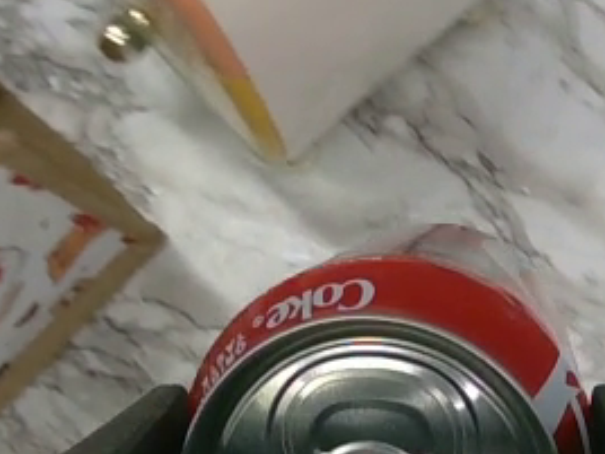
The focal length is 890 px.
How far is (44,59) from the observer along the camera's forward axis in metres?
0.52

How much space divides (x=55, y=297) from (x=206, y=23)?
197 millimetres

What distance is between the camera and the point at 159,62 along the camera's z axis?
1.661 ft

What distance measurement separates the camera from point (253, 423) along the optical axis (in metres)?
0.12

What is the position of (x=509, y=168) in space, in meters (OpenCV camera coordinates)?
(0.109, -0.031, 0.461)

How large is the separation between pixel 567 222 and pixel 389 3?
178 millimetres

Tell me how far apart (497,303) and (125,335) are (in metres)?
0.37

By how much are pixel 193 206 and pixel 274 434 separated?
1.204 feet

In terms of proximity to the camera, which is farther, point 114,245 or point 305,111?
point 114,245

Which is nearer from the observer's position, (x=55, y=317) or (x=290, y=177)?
(x=55, y=317)

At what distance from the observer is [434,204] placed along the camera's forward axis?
0.46 metres

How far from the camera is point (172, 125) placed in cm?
49.5

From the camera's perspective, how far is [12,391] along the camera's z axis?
46.1cm

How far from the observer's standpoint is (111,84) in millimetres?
507

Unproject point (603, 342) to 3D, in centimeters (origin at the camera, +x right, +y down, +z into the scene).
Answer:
(15.2, 5.8, 43.1)

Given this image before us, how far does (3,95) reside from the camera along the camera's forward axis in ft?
1.60

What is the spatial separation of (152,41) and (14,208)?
115 millimetres

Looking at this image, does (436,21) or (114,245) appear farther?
(114,245)

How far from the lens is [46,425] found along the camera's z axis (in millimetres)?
465

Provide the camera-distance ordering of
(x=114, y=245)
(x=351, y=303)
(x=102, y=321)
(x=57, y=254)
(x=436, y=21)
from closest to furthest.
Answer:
(x=351, y=303), (x=436, y=21), (x=57, y=254), (x=114, y=245), (x=102, y=321)

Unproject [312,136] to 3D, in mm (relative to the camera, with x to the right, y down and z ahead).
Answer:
(5, -37, 376)

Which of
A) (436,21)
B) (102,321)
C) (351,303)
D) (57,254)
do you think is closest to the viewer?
(351,303)

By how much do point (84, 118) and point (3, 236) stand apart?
15.1 centimetres
